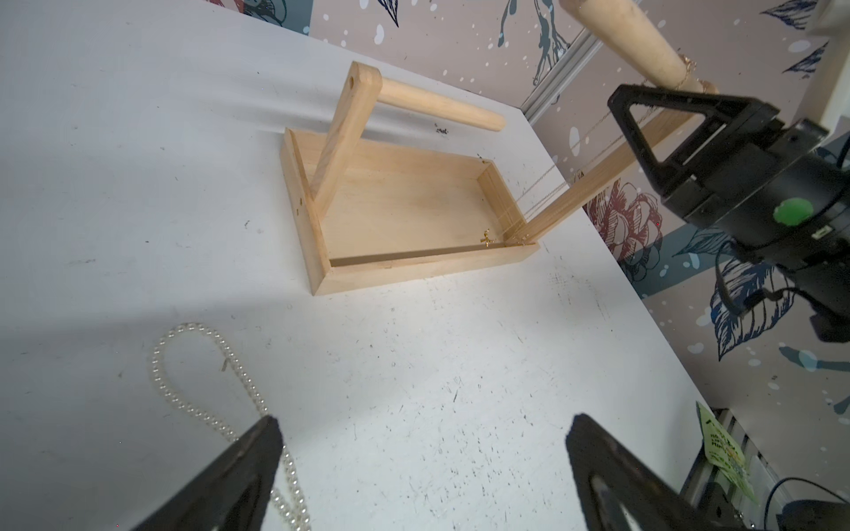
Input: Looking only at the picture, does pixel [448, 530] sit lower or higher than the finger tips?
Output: Lower
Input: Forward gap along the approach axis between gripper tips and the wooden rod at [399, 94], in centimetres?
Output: Roughly 16.1 cm
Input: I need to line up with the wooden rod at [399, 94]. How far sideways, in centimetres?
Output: 1.5 cm to the left
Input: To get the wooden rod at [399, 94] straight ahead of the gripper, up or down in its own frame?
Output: Up
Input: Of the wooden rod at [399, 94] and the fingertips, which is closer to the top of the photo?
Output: The wooden rod at [399, 94]
